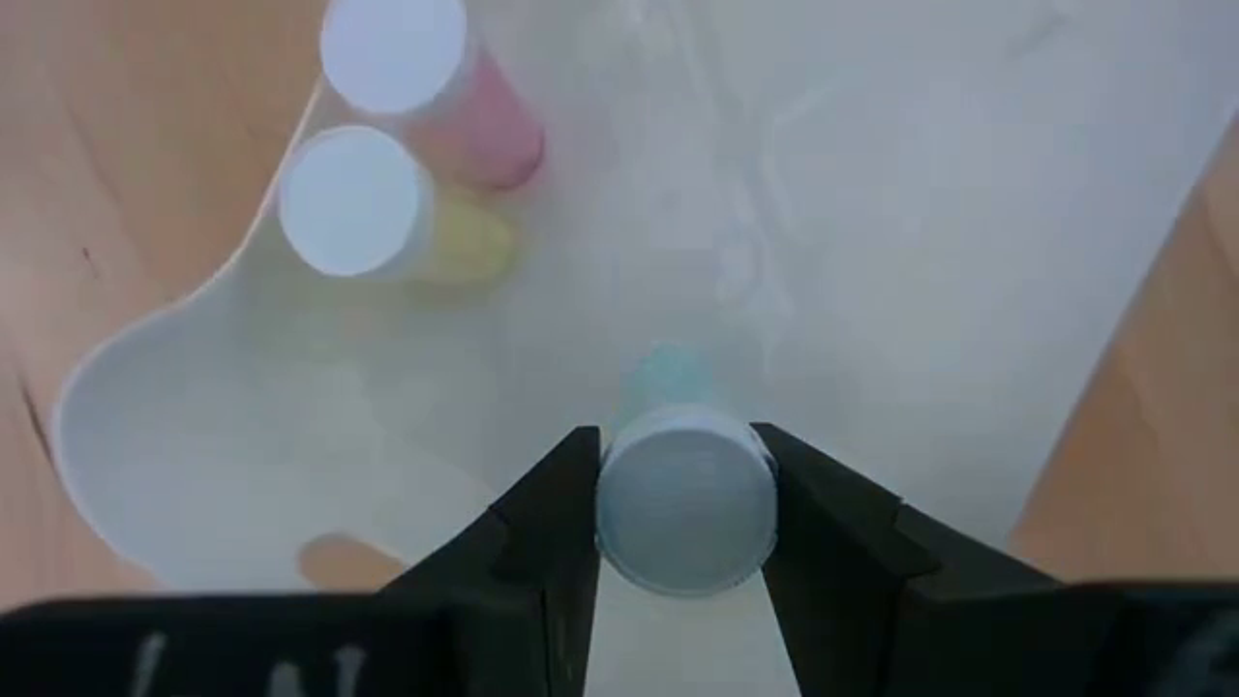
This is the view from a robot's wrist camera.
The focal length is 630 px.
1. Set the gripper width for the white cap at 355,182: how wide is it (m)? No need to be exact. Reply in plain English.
The white cap at 355,182 has a width of 0.03 meters.
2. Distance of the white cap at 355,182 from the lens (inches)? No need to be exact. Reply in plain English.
Relative to the camera, the white cap at 355,182 sits at a depth of 4 inches.
